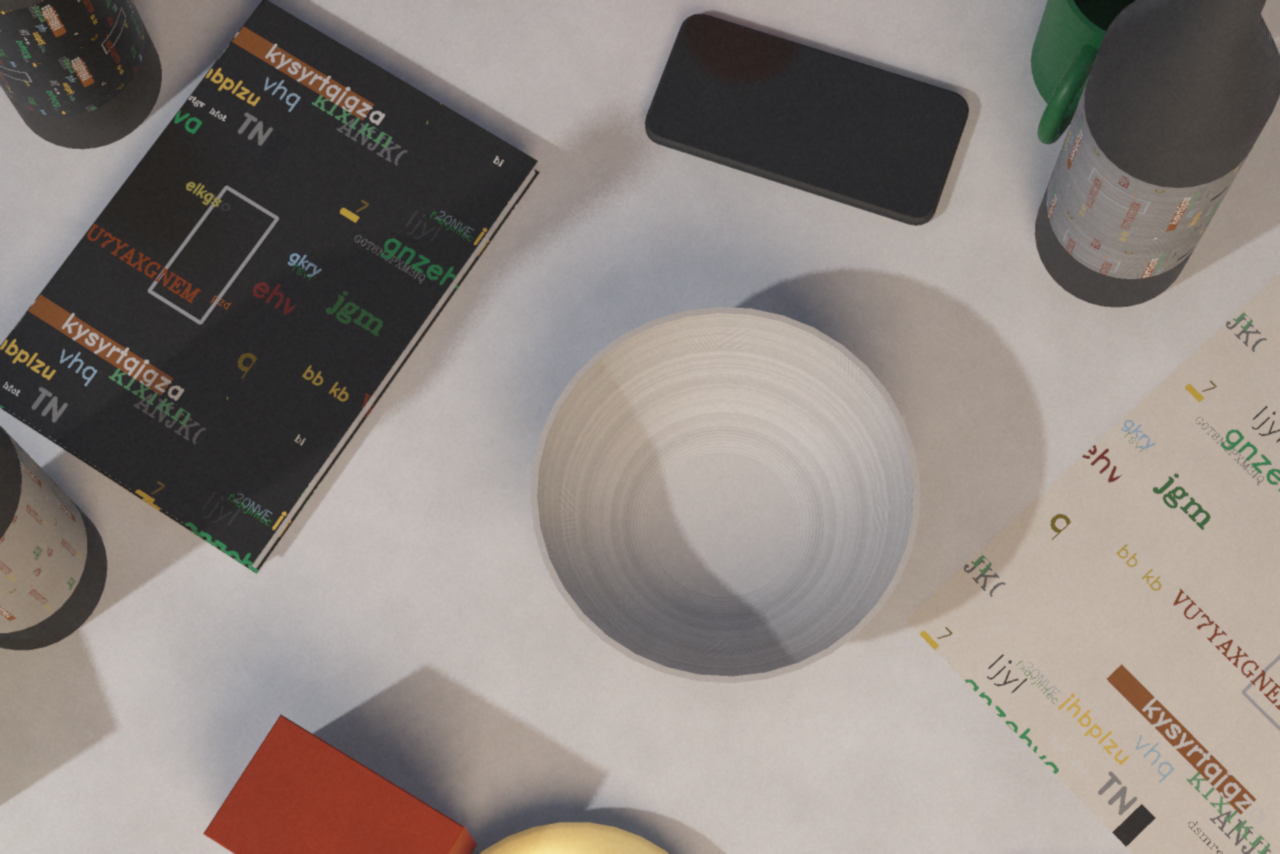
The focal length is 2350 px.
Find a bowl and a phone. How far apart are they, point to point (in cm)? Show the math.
Bowl: at (725, 495), depth ≈ 111.4 cm
Phone: at (807, 119), depth ≈ 116.5 cm
Gap in the image plane ≈ 19.0 cm
Depth gap = 116.5 - 111.4 = 5.1 cm
Straight-line distance = √(gap in the image plane² + depth gap²) = √(19.0² + 5.1²) = 19.7 cm
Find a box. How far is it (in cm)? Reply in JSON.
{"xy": [325, 805], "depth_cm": 101.3}
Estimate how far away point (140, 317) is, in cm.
113.4
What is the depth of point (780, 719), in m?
1.087
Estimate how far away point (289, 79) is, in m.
1.169
